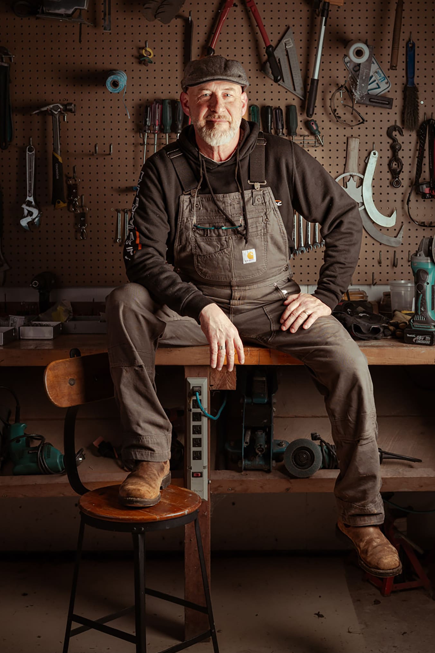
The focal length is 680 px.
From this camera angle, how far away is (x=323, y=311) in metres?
2.21

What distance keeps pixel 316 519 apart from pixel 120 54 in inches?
86.9

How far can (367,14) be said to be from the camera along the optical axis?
2886mm

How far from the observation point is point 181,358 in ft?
7.48

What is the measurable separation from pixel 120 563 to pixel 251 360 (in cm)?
127

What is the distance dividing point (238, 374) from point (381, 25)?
1634 millimetres

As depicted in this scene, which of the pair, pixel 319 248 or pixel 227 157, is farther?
pixel 319 248

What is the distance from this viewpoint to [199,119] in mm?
2297

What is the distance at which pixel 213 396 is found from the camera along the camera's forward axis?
2.93m

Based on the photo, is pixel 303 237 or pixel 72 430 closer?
pixel 72 430

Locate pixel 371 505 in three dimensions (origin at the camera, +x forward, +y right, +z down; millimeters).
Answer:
(2041, 462, 536)

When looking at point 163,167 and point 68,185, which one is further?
point 68,185

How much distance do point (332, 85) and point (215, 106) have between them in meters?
0.87

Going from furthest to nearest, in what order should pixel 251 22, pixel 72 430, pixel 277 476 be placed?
pixel 251 22
pixel 277 476
pixel 72 430

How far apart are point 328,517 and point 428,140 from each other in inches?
67.4

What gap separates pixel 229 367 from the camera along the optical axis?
210cm

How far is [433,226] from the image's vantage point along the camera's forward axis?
2.96 meters

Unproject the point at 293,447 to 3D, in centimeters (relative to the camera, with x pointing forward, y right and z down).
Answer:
(241, 27, 43)

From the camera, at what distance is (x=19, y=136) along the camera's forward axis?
9.66ft

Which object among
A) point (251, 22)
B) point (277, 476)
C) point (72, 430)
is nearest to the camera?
point (72, 430)

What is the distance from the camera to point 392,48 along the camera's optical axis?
2.87 m

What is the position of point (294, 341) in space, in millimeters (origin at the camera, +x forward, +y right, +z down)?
(2193, 247, 50)

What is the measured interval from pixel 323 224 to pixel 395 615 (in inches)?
57.5
